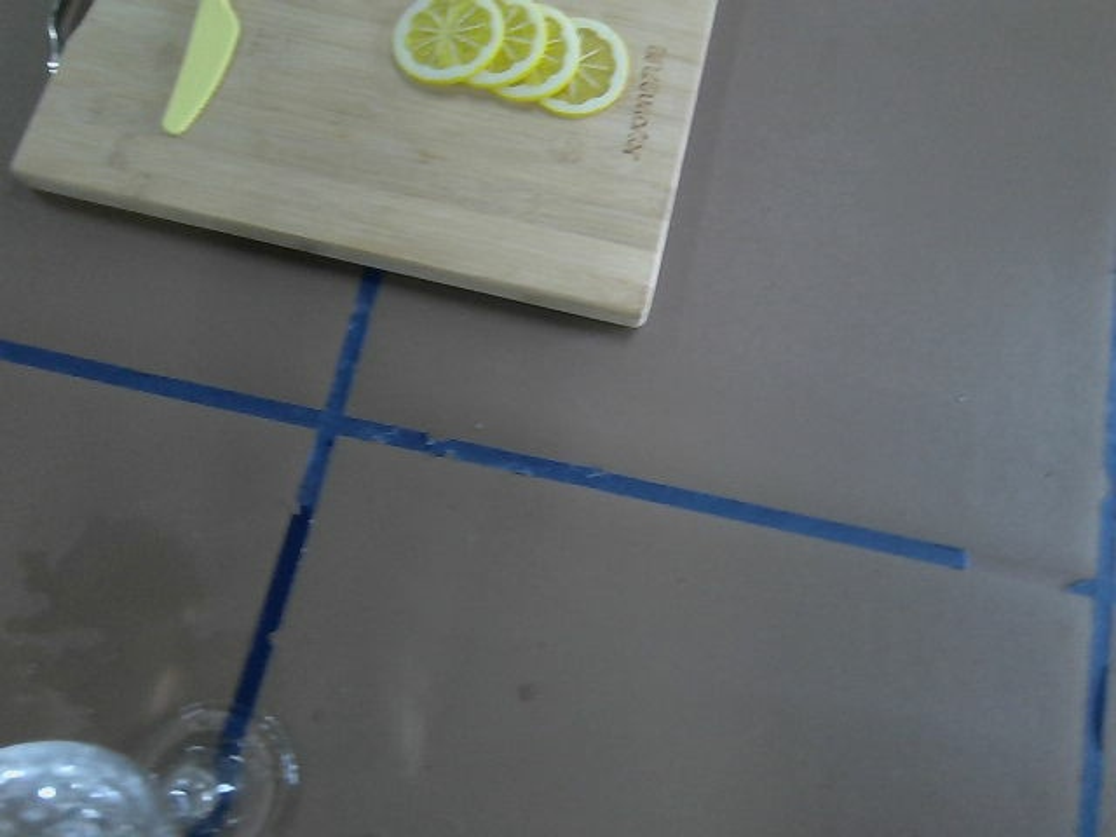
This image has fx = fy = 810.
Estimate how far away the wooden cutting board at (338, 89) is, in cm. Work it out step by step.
Actual span ~ 32.5 cm
Edge pixels: (77, 33), (678, 164)
Span in the image = sqrt((678 - 77)**2 + (164 - 33)**2) = 615 px
Depth = focal length * actual span / span in the image = 810 * 32.5 / 615 = 42.8 cm
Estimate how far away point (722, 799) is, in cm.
36.9
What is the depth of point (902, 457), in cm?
41.1
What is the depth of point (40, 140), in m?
0.41
